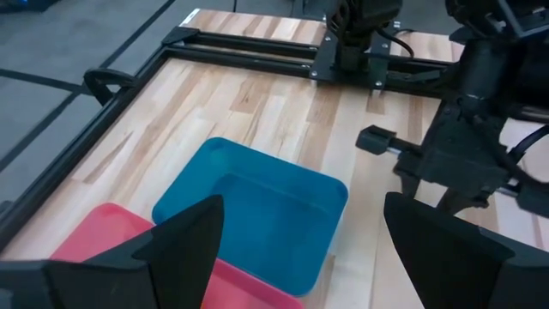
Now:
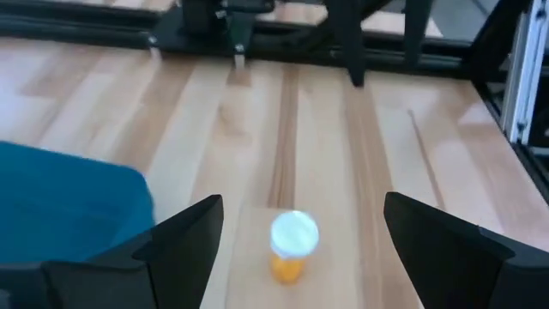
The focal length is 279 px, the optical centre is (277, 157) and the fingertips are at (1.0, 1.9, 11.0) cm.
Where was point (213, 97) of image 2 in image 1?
[357, 120]
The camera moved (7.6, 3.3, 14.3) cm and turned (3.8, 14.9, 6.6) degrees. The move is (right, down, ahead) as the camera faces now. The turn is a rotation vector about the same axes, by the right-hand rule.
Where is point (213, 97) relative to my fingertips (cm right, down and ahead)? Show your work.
In image 1: (357, 120)
Lens distortion: small
Without the rotation = (357, 120) rotated by (-3.8, -14.9, -6.6) degrees = (279, 135)
Disparity in x = 279 - 213 = 66 px
Pixels from centre = 279 - 277 = 2 px
Depth = (focal length * move right - pixels from centre * move ahead) / disparity = (279 * 7.6 - 2 * 14.3) / 66 = (2120.4 - 28.6) / 66 = 2091.8 / 66 = 31.7 cm
Right of the camera = (x - centre x) * depth / focal length = (213 - 277) * 31.7 / 279 = -7.3 cm
Down from the camera = (y - centre y) * depth / focal length = (97 - 157) * 31.7 / 279 = -6.8 cm
Offset = (right, down, depth) - fingertips = (-7.3, -6.8, 31.7) - (1.0, 1.9, 11.0) = (-8.3, -8.7, 20.7) cm
Is that point where the fingertips would close? no
